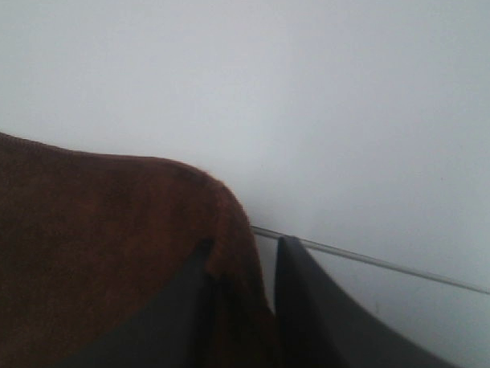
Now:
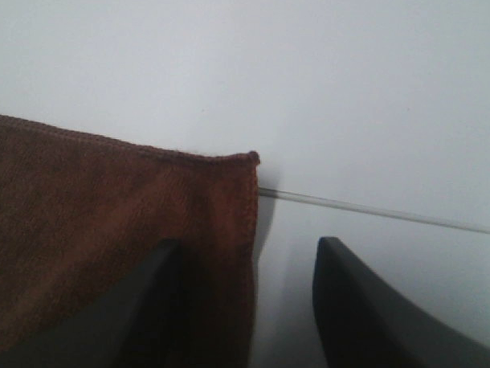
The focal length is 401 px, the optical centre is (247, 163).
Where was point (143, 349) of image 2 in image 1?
on the gripper
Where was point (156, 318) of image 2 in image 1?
on the gripper
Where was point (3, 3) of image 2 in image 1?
[82, 55]
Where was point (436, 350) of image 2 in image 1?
on the gripper
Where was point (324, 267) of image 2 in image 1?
on the gripper
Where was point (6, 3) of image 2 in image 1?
[85, 55]
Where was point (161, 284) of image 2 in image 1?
on the gripper
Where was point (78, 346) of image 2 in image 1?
on the gripper
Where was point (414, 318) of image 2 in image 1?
on the gripper
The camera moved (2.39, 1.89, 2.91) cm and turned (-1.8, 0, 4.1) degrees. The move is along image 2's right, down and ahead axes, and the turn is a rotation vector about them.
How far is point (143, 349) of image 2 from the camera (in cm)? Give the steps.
Same point in image 1: it moves with the camera, so can't triangulate
Estimated depth: about 8.1 cm
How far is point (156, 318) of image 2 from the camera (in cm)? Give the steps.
Same point in image 1: it moves with the camera, so can't triangulate
Estimated depth: about 9.2 cm
